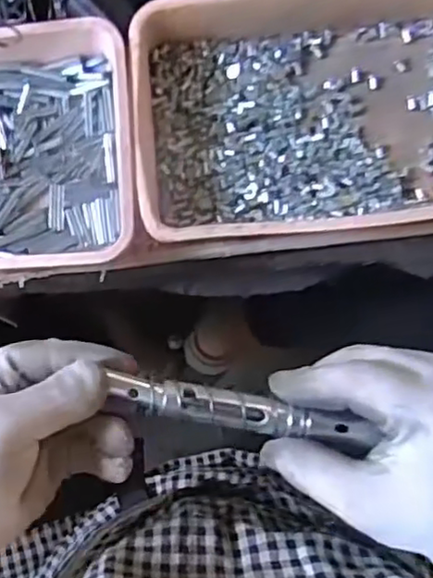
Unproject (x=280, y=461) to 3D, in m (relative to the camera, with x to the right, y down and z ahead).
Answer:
(0.028, 0.080, 0.301)

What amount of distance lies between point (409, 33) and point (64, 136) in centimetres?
21.4

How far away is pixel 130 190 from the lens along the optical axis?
36.0cm

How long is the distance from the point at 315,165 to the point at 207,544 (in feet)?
0.737

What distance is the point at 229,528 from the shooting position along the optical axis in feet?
1.092

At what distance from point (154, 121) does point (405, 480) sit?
0.244 meters

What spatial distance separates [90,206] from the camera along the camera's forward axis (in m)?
0.394

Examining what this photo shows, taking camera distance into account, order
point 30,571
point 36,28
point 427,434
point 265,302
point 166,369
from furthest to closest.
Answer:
point 166,369 → point 265,302 → point 30,571 → point 36,28 → point 427,434

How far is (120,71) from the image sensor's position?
37.2 centimetres

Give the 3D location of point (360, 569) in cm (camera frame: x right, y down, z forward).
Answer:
(6.7, 13.5, 31.4)

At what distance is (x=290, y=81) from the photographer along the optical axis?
0.417 m

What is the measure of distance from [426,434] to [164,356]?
0.644 m

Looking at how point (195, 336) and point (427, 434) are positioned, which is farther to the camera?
point (195, 336)

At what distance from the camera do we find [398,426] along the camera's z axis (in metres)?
0.281

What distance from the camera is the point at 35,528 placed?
47.0 centimetres

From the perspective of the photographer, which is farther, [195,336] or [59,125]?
[195,336]

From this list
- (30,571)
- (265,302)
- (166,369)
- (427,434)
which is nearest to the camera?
(427,434)

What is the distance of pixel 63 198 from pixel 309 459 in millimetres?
213

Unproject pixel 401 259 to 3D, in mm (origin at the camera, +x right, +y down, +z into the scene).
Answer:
(106, -15, 415)

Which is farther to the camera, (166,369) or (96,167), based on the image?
(166,369)

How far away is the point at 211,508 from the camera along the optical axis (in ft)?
1.114

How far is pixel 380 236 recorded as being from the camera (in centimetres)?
39.7

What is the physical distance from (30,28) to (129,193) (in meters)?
0.109
